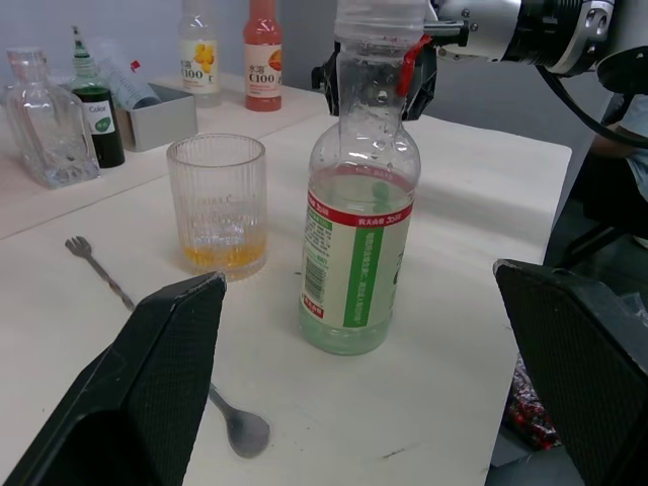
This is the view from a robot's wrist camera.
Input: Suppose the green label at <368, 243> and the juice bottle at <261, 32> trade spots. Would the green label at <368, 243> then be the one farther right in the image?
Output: no
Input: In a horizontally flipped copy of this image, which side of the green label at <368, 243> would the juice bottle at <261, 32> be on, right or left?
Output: right
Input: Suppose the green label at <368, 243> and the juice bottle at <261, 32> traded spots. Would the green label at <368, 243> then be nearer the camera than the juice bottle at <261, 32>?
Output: no
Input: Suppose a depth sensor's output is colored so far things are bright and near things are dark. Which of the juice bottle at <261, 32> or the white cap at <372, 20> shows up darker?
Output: the white cap
